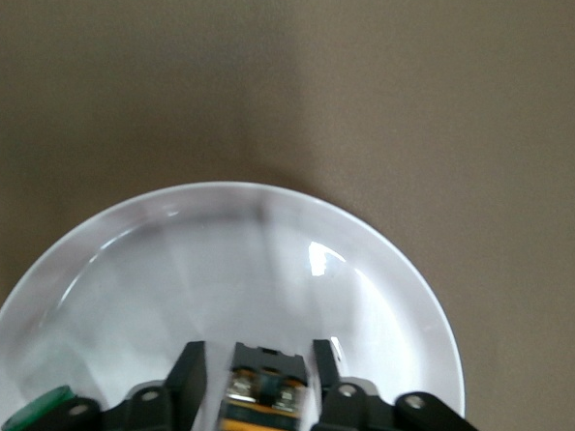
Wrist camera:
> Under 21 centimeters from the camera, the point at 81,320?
yes
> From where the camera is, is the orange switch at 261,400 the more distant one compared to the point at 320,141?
no
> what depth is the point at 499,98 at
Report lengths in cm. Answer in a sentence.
The point at 499,98 sits about 15.4 centimeters away.
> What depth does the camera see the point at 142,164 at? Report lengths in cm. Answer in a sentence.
That's 14.3 centimeters.
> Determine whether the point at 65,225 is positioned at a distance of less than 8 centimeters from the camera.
no
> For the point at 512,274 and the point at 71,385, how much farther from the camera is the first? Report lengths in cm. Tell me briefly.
About 2.4 centimeters.
